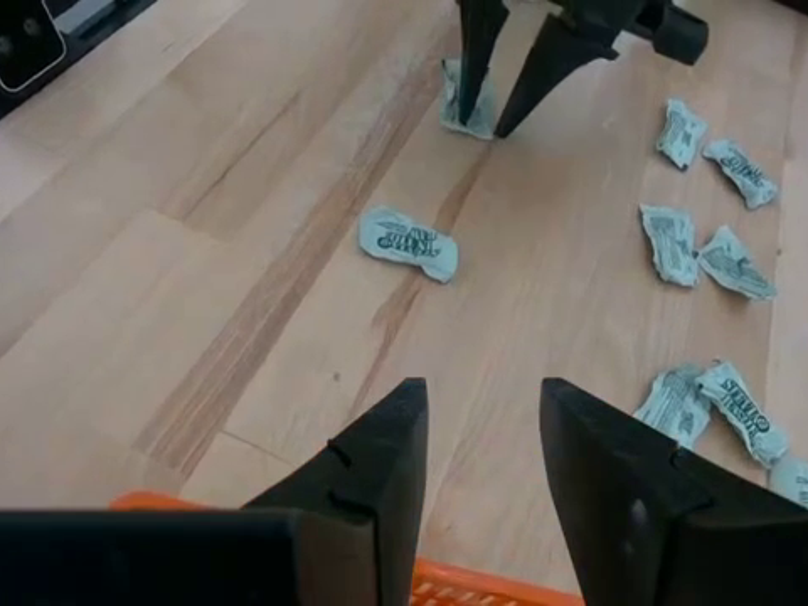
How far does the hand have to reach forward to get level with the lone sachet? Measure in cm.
about 18.3 centimeters
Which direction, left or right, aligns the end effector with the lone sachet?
left
